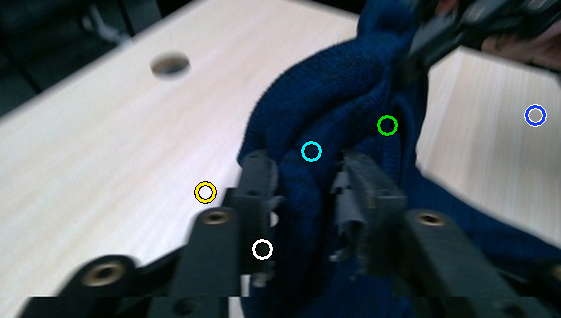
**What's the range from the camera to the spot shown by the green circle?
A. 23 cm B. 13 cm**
B

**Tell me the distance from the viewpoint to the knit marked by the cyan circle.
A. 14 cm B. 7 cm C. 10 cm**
C

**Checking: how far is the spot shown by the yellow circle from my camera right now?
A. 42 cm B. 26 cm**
B

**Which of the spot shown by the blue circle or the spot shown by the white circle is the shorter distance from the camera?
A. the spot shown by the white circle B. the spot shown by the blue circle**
A

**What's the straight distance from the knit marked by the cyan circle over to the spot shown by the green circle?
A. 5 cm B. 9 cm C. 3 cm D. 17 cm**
A

